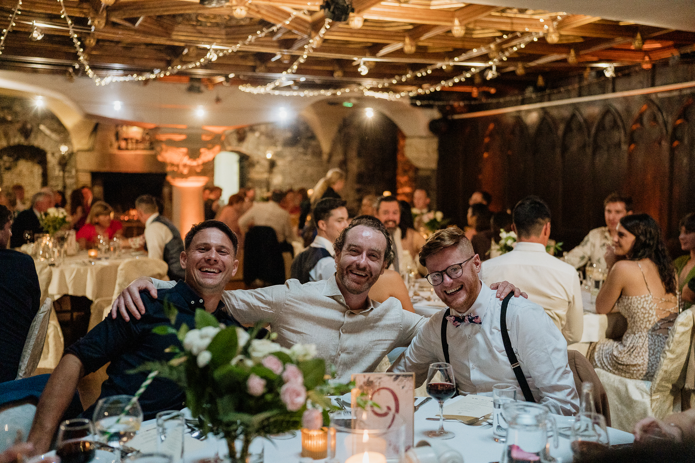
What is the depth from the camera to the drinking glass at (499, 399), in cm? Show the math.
Edge pixels: (504, 383), (504, 442)
Actual size parallel to the image plane: about 17.0 cm
Size in the image = 442 - 383 = 59 px
Focal length: about 590 px
Depth = focal length * actual size / size in the image = 590 * 17.0 / 59 = 170.0 cm
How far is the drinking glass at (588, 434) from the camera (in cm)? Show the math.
Edge pixels: (587, 412), (587, 460)
Actual size parallel to the image plane: about 11.6 cm
Size in the image = 460 - 412 = 48 px
Depth = focal length * actual size / size in the image = 590 * 11.6 / 48 = 142.6 cm
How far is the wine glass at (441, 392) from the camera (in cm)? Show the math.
Edge pixels: (439, 362), (438, 438)
Actual size parallel to the image plane: about 22.5 cm
Size in the image = sqrt((439 - 438)^2 + (438 - 362)^2) = 76 px
Depth = focal length * actual size / size in the image = 590 * 22.5 / 76 = 174.7 cm
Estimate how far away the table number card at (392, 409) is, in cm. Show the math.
Edge pixels: (405, 372), (405, 449)
Actual size parallel to the image plane: about 20.4 cm
Size in the image = 449 - 372 = 77 px
Depth = focal length * actual size / size in the image = 590 * 20.4 / 77 = 156.3 cm
